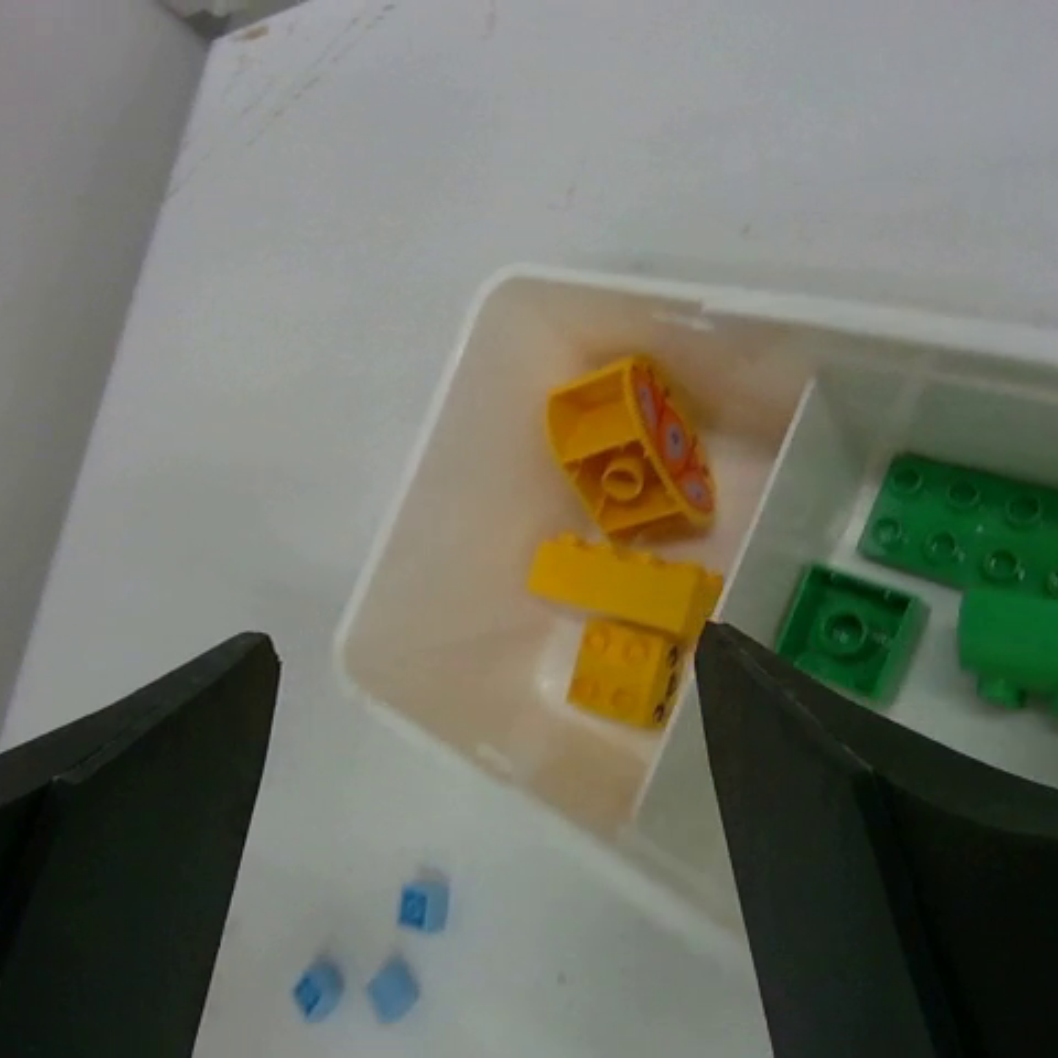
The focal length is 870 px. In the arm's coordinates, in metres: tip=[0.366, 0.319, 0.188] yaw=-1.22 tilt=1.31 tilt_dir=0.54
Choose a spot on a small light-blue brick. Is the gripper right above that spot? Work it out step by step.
Small light-blue brick: pixel (426, 898)
Spot straight below the gripper: (809, 747)
Gap right in the image: about -0.150 m
Gap up in the image: about -0.043 m
Image right, in the arm's axes = (cos(yaw), sin(yaw)) = (cos(-1.22), sin(-1.22)) = (0.344, -0.939)
Image up, in the arm's axes = (-sin(yaw), cos(yaw)) = (0.939, 0.344)
Move = gap right * image right + gap up * image up = -0.150 * (0.344, -0.939) + (-0.043) * (0.939, 0.344) = (-0.092, 0.126) m
Goal = tip + move = (0.366, 0.319) + (-0.092, 0.126) = (0.274, 0.445) m
Length of the move = sqrt((-0.092)^2 + 0.126^2) = 0.156 m
Lined up (within 0.02 m)? 0.156 >= 0.02, so no
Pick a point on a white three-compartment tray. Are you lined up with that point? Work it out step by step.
White three-compartment tray: pixel (812, 391)
Spot straight below the gripper: (809, 747)
Gap right in the image: about 0.038 m
Gap up in the image: about 0.080 m
Image right, in the arm's axes = (cos(yaw), sin(yaw)) = (cos(-1.22), sin(-1.22)) = (0.344, -0.939)
Image up, in the arm's axes = (-sin(yaw), cos(yaw)) = (0.939, 0.344)
Move = gap right * image right + gap up * image up = 0.038 * (0.344, -0.939) + 0.080 * (0.939, 0.344) = (0.088, -0.008) m
Goal = tip + move = (0.366, 0.319) + (0.088, -0.008) = (0.454, 0.311) m
Length of the move = sqrt(0.088^2 + (-0.008)^2) = 0.088 m
Lined up (within 0.02 m)? 0.088 >= 0.02, so no
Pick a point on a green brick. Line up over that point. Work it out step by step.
Green brick: pixel (959, 527)
Spot straight below the gripper: (809, 747)
Gap right in the image: about 0.058 m
Gap up in the image: about 0.053 m
Image right, in the arm's axes = (cos(yaw), sin(yaw)) = (cos(-1.22), sin(-1.22)) = (0.344, -0.939)
Image up, in the arm's axes = (-sin(yaw), cos(yaw)) = (0.939, 0.344)
Move = gap right * image right + gap up * image up = 0.058 * (0.344, -0.939) + 0.053 * (0.939, 0.344) = (0.070, -0.036) m
Goal = tip + move = (0.366, 0.319) + (0.070, -0.036) = (0.436, 0.283) m
Length of the move = sqrt(0.070^2 + (-0.036)^2) = 0.079 m
Lined up before moving (within 0.02 m)? 0.079 >= 0.02, so no
